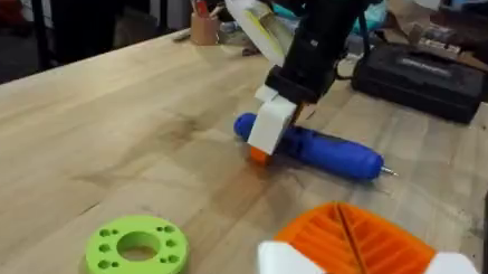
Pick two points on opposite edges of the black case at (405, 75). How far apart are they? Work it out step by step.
Real span ≈ 21.5 cm
Edges: (359, 61), (481, 99)
Span in the image = √((481 - 359)² + (99 - 61)²) = 128 px
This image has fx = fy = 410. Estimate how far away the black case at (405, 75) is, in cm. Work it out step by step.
Distance = focal length × real span / span in the image = 410 × 21.5 / 128 = 68.9 cm
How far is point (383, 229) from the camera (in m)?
0.125
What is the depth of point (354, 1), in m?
0.397
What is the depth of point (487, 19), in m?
1.423
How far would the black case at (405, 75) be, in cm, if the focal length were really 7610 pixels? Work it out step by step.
Distance = focal length × real span / span in the image = 7610 × 21.5 / 128 = 1278.2 cm
